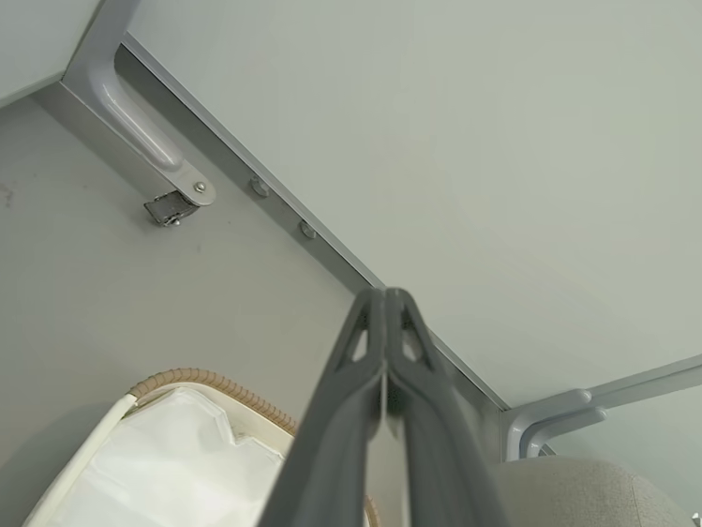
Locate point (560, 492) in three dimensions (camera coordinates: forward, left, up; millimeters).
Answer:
(569, -275, -301)

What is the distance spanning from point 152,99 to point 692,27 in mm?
700

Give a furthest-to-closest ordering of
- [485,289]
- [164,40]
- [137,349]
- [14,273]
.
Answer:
[485,289] → [164,40] → [137,349] → [14,273]

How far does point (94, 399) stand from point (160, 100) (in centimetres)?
45.1

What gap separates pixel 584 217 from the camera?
2.053ft

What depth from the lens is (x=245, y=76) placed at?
0.615m

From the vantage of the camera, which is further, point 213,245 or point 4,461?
point 213,245

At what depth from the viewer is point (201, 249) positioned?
2.138ft

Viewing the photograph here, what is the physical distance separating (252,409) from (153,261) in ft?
0.871

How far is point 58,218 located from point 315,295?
384mm

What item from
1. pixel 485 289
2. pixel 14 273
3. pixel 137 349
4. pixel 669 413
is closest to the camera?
pixel 14 273

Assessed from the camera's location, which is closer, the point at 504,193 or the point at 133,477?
the point at 133,477

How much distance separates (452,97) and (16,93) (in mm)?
477

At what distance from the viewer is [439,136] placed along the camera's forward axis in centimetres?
60.2

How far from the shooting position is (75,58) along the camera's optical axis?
1.635ft

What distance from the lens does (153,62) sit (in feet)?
2.076

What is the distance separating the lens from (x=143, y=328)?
541 millimetres

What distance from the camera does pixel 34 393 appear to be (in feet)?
1.433

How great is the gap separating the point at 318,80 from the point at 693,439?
0.986 metres

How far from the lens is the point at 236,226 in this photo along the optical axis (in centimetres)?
71.8

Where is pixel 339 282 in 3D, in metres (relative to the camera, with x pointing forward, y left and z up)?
(0.837, 0.018, -0.035)

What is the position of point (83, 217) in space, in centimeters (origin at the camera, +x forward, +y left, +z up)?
(55.3, 31.7, 5.6)
